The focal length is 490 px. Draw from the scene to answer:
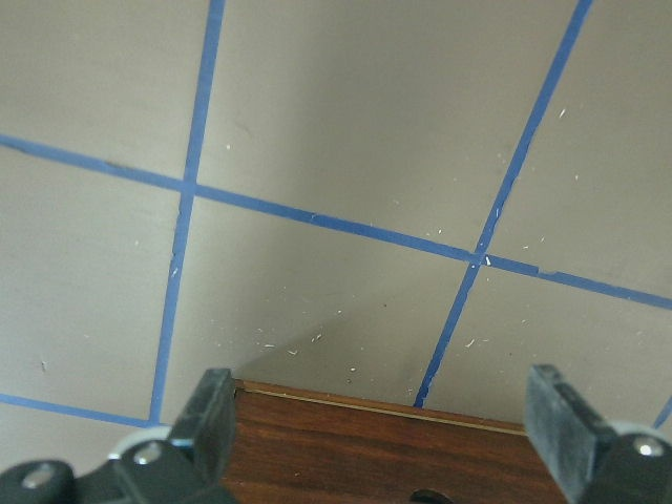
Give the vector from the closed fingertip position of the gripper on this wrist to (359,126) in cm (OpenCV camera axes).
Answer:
(0.0, -13.1, 20.5)

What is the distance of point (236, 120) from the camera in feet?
1.181

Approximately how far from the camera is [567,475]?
0.114m

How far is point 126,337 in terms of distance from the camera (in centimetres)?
42.7

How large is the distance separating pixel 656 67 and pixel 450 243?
0.636 feet

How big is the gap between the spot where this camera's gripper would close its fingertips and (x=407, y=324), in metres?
0.276

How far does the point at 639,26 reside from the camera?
0.342m

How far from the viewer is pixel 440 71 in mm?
351

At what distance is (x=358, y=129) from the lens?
36.5 cm

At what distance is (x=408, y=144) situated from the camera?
1.215ft

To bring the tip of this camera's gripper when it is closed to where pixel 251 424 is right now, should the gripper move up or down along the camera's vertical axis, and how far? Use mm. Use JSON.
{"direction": "down", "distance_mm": 102}

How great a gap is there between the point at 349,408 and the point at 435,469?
0.088 metres

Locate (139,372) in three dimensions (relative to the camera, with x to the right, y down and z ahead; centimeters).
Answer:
(-18.4, 10.9, 44.1)

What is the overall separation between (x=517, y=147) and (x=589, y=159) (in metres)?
0.059

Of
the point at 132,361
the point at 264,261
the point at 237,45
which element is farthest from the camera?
the point at 132,361

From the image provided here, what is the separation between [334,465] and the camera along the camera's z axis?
0.377m

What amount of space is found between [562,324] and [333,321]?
203 millimetres

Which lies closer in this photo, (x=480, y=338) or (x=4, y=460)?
(x=480, y=338)

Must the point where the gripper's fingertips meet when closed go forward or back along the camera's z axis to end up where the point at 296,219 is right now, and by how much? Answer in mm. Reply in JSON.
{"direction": "forward", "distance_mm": 232}

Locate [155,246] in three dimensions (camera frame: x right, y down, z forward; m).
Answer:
(-0.152, -0.004, 0.396)

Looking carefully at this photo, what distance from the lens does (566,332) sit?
1.437 feet

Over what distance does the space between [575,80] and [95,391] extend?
47.8 centimetres

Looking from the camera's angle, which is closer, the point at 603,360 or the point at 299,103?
the point at 299,103

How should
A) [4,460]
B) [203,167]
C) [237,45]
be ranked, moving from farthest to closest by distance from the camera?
[4,460] → [203,167] → [237,45]

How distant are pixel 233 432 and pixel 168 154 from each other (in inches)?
10.85

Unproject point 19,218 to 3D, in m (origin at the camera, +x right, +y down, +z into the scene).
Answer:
(-0.255, -0.025, 0.384)

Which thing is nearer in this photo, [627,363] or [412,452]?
[412,452]
